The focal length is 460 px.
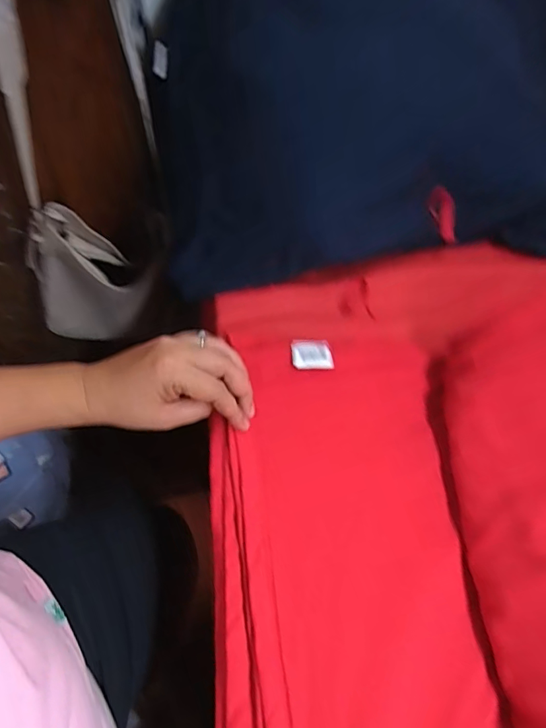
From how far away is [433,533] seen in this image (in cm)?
38.9

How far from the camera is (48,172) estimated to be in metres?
0.742

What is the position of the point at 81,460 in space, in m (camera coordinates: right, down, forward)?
(-0.405, 0.212, 0.912)

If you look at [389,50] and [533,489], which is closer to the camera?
[533,489]

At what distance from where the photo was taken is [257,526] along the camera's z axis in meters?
0.380

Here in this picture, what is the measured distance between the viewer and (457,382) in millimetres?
420

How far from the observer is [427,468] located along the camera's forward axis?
1.371 ft

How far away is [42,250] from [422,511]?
62.1 centimetres

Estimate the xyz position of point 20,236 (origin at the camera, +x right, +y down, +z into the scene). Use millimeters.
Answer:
(-419, -192, 785)

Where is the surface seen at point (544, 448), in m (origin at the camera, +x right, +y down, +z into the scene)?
(0.198, 0.072, 0.370)

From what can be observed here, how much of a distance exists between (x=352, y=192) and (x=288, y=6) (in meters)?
0.185

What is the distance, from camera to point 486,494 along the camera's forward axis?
37.3 cm

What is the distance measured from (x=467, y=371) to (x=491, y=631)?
0.672 ft

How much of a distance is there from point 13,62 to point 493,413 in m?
0.622

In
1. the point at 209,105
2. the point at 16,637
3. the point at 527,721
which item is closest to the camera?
the point at 16,637

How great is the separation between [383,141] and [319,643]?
1.484ft

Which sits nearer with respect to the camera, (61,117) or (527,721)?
(527,721)

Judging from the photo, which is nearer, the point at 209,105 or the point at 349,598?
the point at 349,598

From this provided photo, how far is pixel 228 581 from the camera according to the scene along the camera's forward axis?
352 mm

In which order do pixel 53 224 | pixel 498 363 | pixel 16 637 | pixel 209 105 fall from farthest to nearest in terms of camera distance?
pixel 53 224 > pixel 209 105 > pixel 498 363 > pixel 16 637

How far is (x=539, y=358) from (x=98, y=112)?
61.4 centimetres

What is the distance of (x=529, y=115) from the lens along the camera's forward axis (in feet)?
1.776

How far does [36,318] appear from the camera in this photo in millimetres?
912
